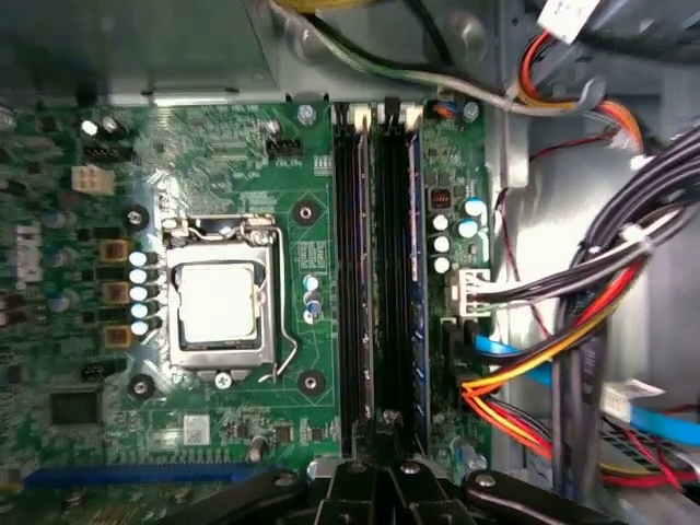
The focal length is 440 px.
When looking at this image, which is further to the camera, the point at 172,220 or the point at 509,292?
the point at 172,220

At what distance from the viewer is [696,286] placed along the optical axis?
0.21m

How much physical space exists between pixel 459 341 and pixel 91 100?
0.19m

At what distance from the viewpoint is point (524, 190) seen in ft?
0.68

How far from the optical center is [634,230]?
0.14 meters

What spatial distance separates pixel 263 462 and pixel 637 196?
17.9cm

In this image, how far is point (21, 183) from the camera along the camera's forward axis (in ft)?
0.62

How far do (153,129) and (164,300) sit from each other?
7.5 centimetres

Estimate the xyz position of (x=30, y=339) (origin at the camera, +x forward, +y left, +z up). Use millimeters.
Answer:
(190, 141, -32)

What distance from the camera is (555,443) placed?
0.14 meters

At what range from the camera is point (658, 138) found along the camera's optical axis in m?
0.16

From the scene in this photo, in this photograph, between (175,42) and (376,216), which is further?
(376,216)

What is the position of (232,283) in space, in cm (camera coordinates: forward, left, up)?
(18.5, 5.0, -0.7)

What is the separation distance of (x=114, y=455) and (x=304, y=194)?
5.66 inches

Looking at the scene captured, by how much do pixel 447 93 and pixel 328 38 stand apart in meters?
0.06

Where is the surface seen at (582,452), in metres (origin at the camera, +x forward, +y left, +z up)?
(0.134, -0.073, -0.057)

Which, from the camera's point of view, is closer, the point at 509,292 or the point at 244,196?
the point at 509,292

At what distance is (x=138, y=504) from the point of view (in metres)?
0.16

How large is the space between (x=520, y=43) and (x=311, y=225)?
128 millimetres

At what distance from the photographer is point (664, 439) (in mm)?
153

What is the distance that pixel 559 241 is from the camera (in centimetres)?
20.9
